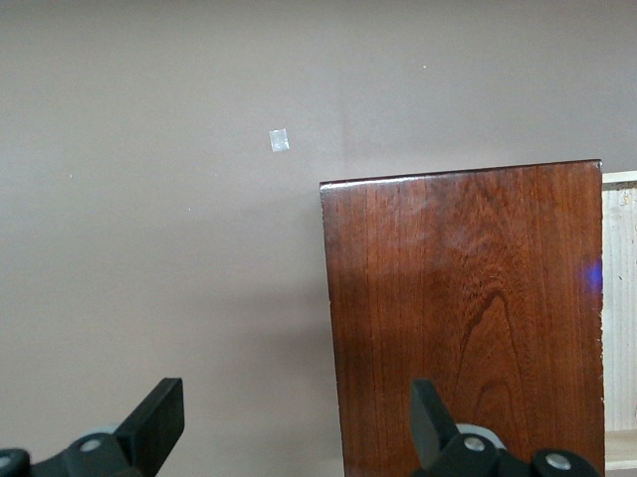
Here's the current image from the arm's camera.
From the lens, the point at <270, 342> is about 58.7cm away.
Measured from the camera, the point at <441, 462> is 9.8cm away.
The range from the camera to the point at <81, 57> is 54.5cm.
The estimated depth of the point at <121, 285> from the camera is 58.3cm.
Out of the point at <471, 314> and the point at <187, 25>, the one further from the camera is the point at <187, 25>.
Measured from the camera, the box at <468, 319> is 36.3cm away.
